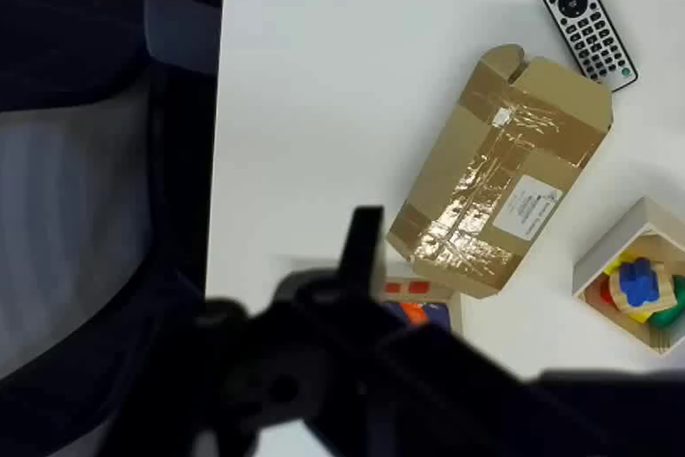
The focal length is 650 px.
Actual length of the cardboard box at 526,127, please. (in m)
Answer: 0.29
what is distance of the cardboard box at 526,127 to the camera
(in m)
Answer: 0.67
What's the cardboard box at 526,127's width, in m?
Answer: 0.15
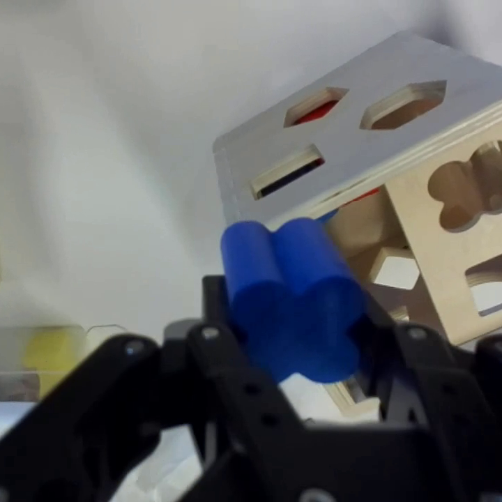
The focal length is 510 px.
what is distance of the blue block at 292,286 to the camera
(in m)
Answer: 0.14
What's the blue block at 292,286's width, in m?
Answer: 0.04
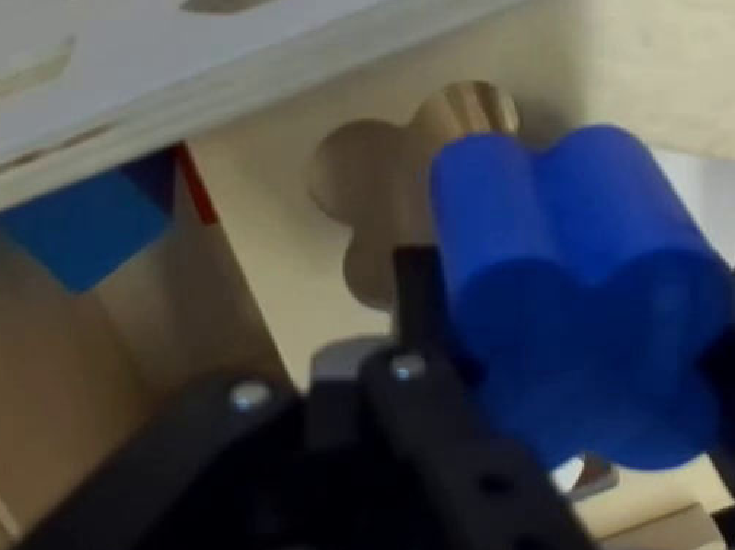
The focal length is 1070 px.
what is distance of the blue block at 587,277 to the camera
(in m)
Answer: 0.14
